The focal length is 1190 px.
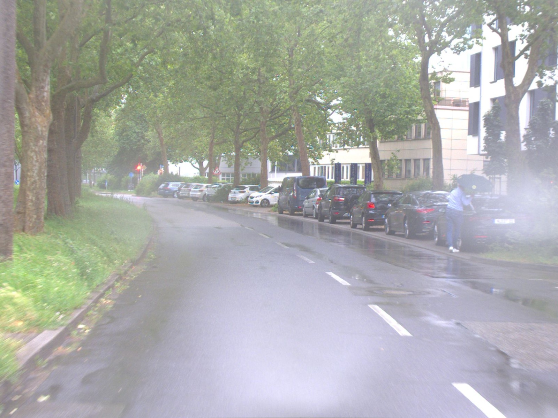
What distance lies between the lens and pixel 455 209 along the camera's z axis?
92.7 feet

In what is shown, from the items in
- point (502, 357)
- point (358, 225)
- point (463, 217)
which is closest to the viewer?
point (502, 357)

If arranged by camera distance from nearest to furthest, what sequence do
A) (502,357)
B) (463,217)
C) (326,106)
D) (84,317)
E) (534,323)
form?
(502,357) < (84,317) < (534,323) < (463,217) < (326,106)

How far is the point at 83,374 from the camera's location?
974 cm

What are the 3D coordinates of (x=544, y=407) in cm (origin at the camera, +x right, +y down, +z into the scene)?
(189, 141, 850)

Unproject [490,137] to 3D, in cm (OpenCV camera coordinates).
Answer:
(1296, -437, 7307)

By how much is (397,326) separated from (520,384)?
3711 millimetres

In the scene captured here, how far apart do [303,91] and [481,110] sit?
43.0ft

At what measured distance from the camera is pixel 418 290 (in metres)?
17.5

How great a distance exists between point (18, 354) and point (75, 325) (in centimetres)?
312

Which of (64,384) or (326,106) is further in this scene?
(326,106)

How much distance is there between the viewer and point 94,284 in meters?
14.8

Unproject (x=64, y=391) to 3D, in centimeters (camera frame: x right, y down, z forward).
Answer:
(-160, 135, 894)

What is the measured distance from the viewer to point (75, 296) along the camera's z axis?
13126 mm

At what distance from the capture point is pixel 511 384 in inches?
371

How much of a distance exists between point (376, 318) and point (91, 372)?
4.70m

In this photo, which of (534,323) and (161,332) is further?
(534,323)

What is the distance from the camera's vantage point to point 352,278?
19.5 m

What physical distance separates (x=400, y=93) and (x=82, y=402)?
48081 millimetres

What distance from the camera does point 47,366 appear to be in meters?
10.0

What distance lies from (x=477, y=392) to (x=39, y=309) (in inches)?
188

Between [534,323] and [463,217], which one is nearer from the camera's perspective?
[534,323]

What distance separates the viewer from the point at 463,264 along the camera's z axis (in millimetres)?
28394
